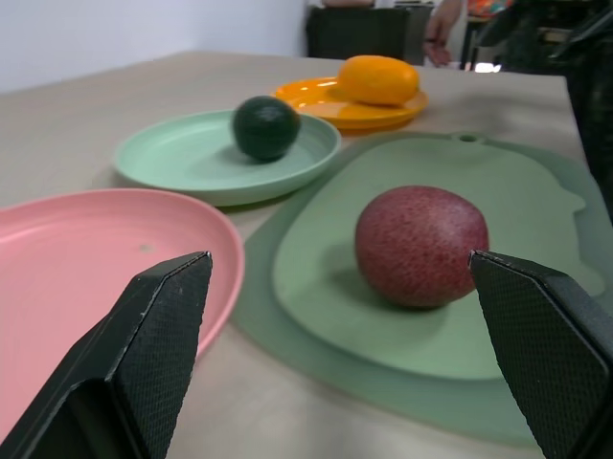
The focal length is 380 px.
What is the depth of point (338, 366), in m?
0.16
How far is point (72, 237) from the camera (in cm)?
24.0
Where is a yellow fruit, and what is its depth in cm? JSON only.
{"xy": [377, 80], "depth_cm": 45.8}
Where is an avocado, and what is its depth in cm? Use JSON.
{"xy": [264, 123], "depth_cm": 31.4}
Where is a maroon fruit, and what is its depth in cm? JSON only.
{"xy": [418, 233], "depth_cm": 16.3}
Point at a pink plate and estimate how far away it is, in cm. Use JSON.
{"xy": [73, 249], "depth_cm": 23.0}
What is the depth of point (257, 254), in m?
0.22
